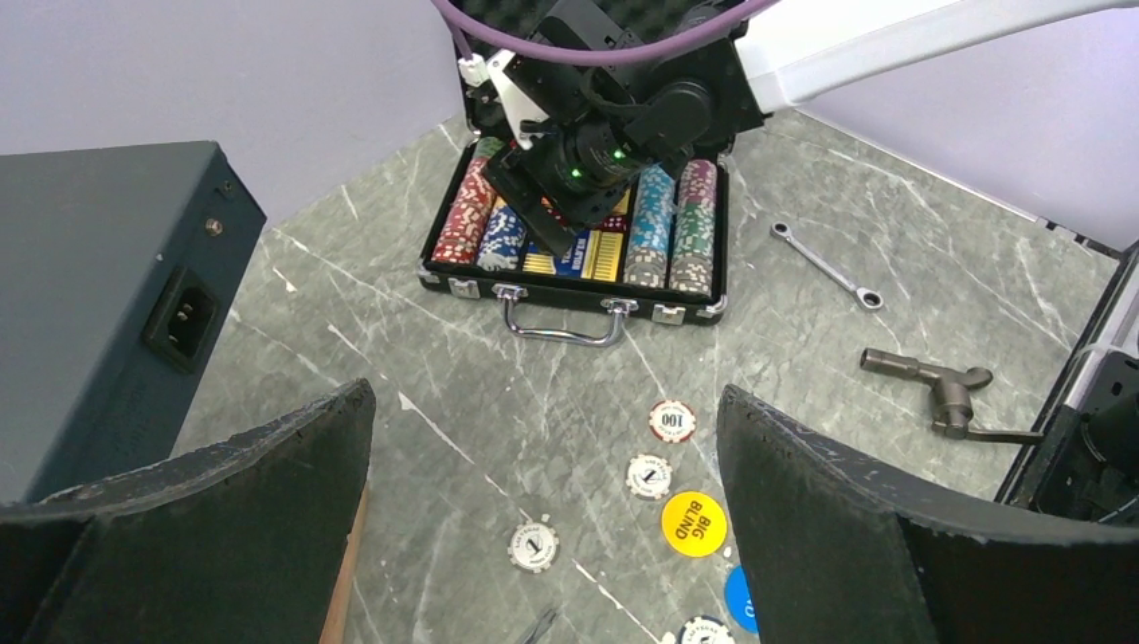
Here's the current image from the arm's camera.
Between the wrench at 868,295 and the yellow disc, the one more in the foreground is the yellow disc.
From the image, the width of the yellow disc is estimated at two inches.
